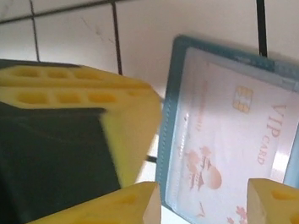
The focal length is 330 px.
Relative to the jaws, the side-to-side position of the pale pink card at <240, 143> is 2 cm to the right.
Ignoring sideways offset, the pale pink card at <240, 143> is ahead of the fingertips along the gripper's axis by 6 cm.
